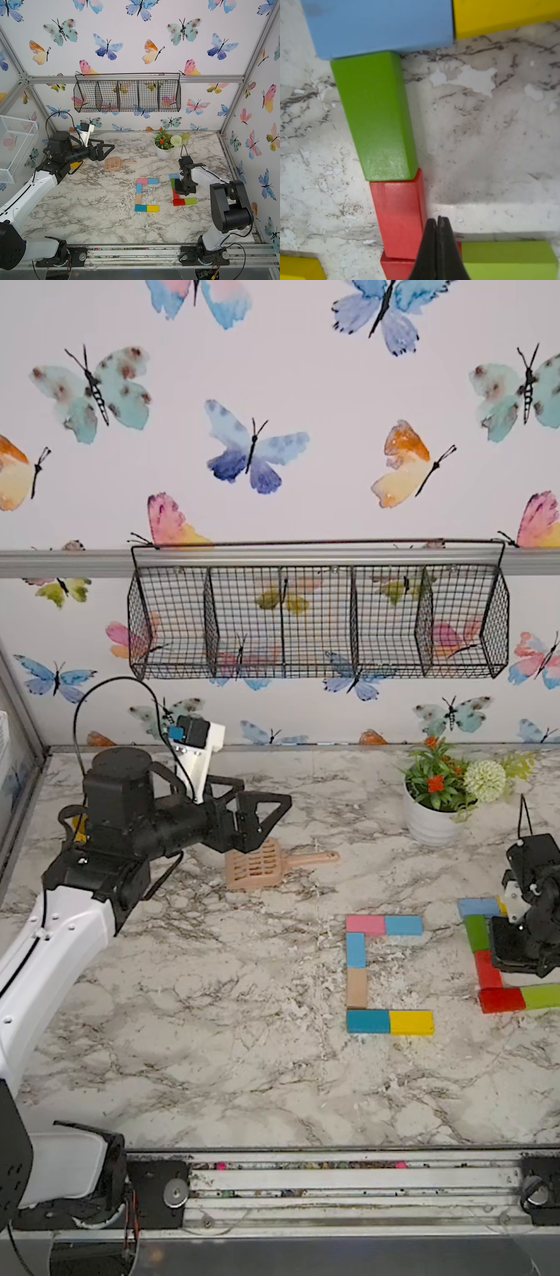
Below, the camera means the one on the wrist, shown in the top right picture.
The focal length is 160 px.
**Question:** So is the red spine block at (400, 213) left of the fingers, or right of them? Answer in a sentence.
**Answer:** It's left for the red spine block at (400, 213).

